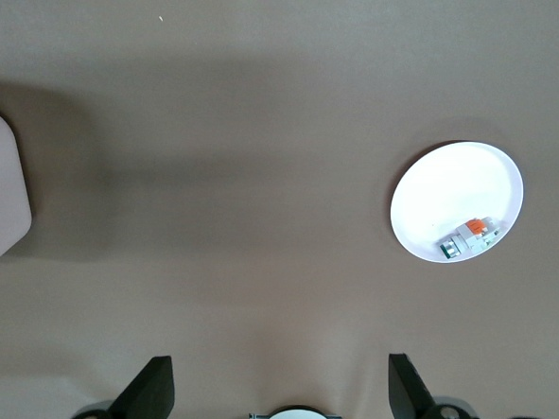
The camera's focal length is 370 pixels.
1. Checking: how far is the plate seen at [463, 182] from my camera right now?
That's 51.4 centimeters.
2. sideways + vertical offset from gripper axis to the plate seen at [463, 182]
You'd move 23.8 centimeters right and 8.4 centimeters up.
